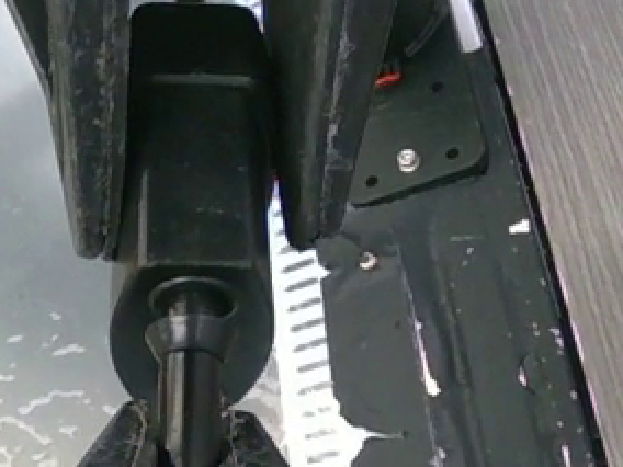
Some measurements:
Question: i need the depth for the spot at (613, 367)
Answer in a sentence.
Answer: The camera sees the spot at (613, 367) at a depth of 0.391 m.

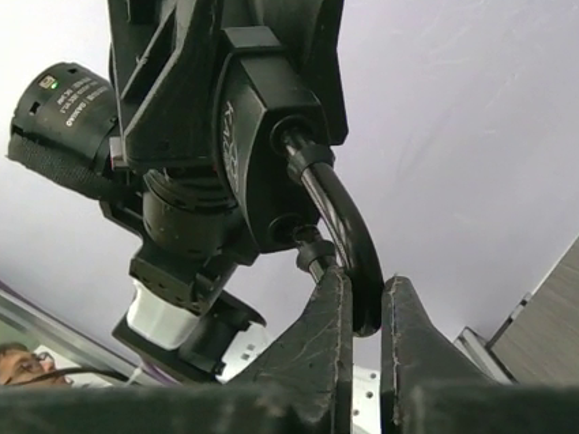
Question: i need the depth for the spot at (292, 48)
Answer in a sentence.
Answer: The camera sees the spot at (292, 48) at a depth of 0.193 m.

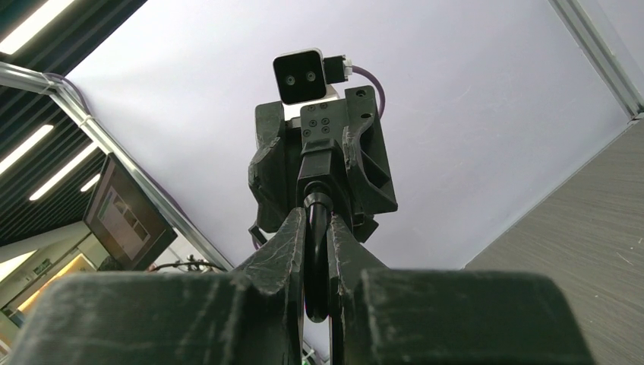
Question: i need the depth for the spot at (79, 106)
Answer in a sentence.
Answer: The camera sees the spot at (79, 106) at a depth of 0.698 m.

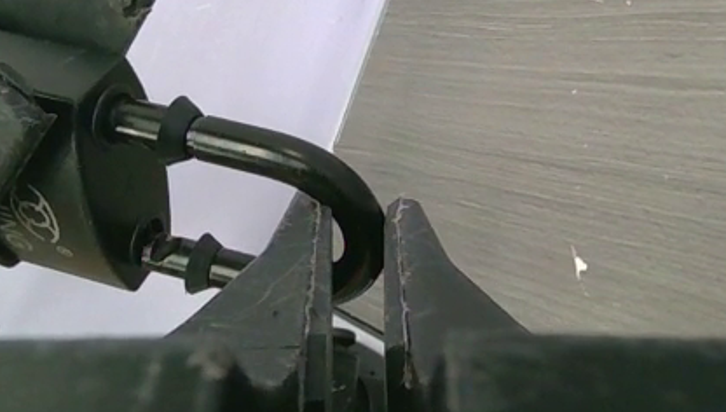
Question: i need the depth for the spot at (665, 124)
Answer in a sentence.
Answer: The camera sees the spot at (665, 124) at a depth of 0.468 m.

